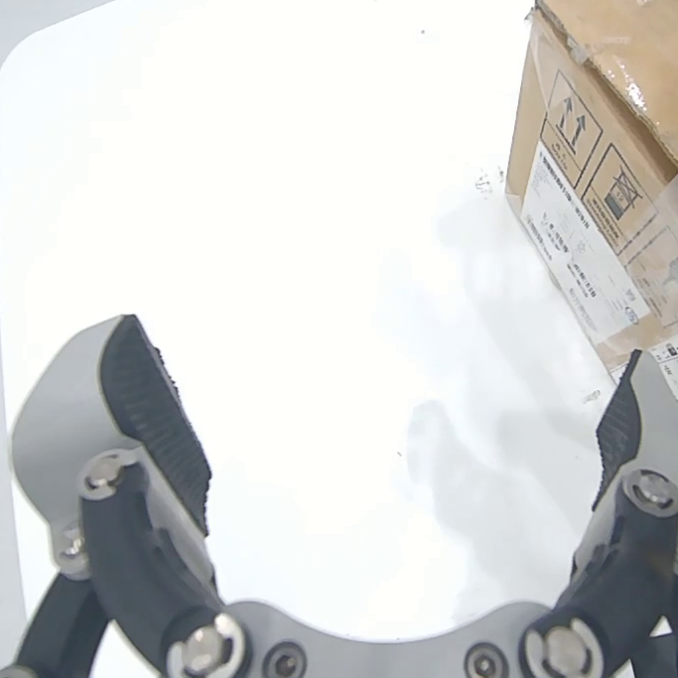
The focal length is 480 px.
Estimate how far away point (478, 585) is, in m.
0.298
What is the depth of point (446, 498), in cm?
31.0
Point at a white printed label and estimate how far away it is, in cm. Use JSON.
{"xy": [604, 296], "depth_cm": 25.8}
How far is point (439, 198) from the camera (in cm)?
34.6
